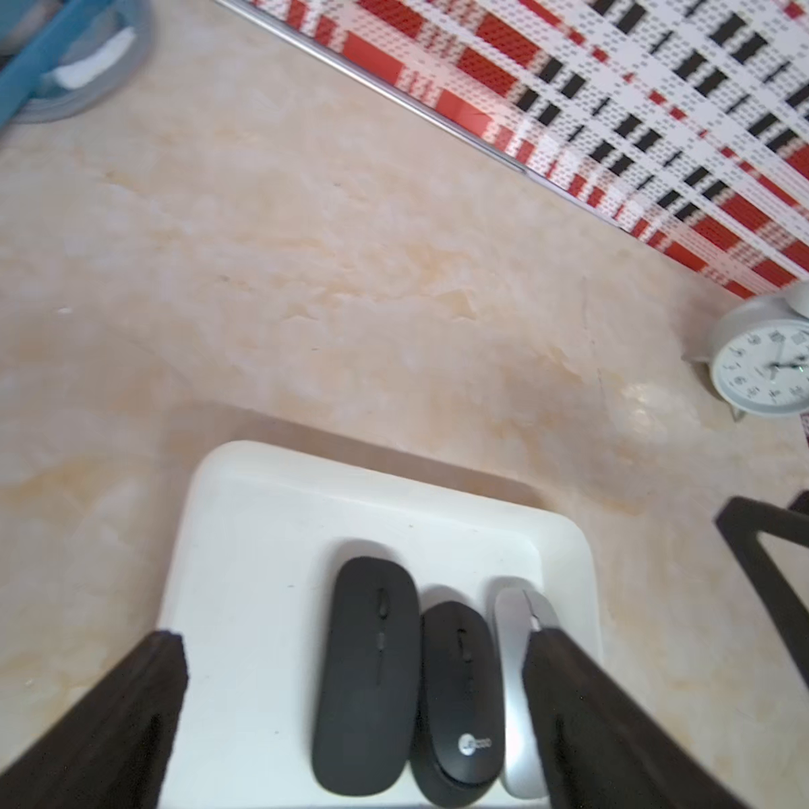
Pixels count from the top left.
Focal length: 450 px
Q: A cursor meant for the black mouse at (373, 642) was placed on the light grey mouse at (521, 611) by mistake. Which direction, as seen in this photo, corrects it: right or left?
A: Left
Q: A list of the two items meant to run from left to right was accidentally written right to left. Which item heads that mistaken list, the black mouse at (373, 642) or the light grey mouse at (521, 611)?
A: The light grey mouse
